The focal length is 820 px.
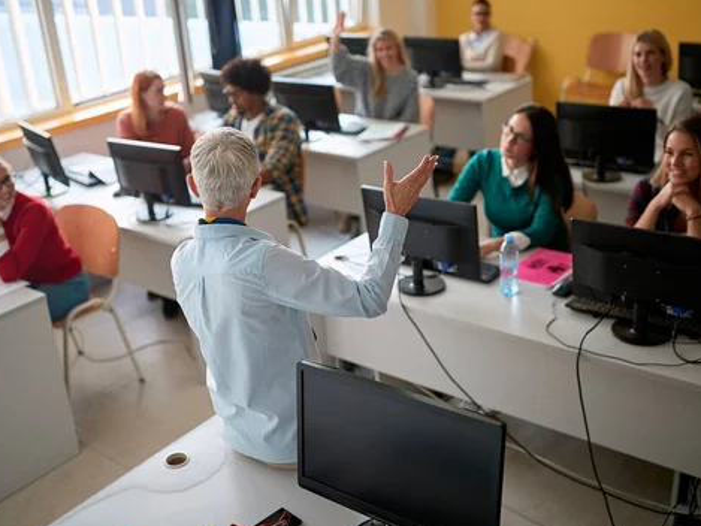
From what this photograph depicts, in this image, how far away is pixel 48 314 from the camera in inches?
129

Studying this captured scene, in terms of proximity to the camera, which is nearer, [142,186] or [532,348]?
[532,348]

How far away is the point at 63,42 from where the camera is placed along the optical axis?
531cm

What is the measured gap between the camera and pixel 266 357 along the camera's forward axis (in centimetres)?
200

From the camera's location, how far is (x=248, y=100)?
177 inches

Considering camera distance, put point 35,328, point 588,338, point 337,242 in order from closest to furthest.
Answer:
point 588,338 → point 35,328 → point 337,242

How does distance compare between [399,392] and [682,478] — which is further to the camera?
[682,478]

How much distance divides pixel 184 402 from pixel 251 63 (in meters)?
1.84

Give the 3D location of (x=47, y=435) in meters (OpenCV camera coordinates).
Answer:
(-1.25, 0.71, 3.38)

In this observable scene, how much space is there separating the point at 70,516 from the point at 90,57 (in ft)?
13.8

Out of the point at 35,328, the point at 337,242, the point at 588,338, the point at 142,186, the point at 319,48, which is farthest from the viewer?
the point at 319,48

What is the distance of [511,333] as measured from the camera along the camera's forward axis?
2743mm

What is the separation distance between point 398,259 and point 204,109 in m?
4.50

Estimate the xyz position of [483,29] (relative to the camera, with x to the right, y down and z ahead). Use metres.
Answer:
(1.15, -2.03, 7.17)

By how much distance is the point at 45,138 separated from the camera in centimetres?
420

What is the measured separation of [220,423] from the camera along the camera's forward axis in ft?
7.56

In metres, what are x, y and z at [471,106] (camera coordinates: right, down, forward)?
(0.88, -1.14, 6.03)

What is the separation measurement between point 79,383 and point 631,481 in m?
2.57

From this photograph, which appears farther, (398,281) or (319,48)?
(319,48)

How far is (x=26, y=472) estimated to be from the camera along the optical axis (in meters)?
3.33

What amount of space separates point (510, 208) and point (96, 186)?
2.40 metres

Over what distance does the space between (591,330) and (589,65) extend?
4835 mm

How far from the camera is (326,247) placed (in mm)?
5443
